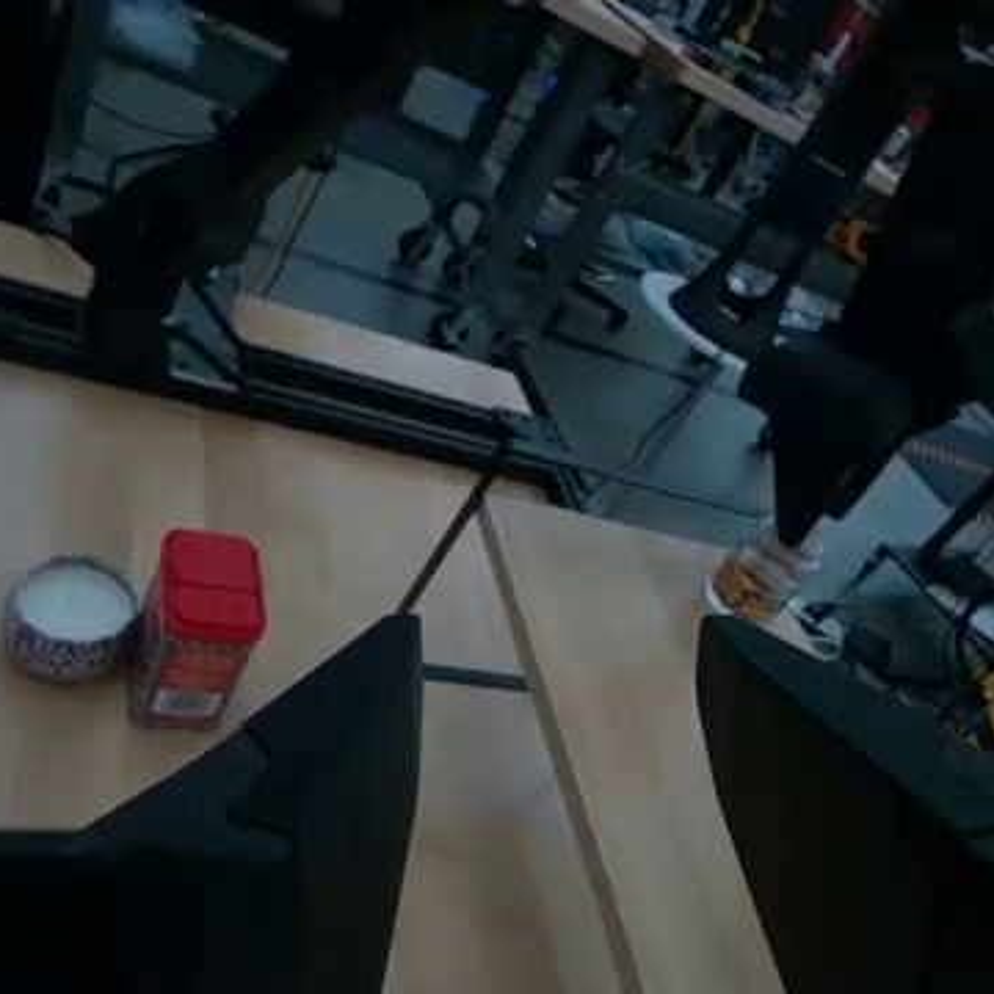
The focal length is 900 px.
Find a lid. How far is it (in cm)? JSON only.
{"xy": [213, 608], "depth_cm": 41.3}
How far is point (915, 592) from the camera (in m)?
2.768
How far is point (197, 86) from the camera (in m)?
2.665
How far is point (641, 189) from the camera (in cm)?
257.6
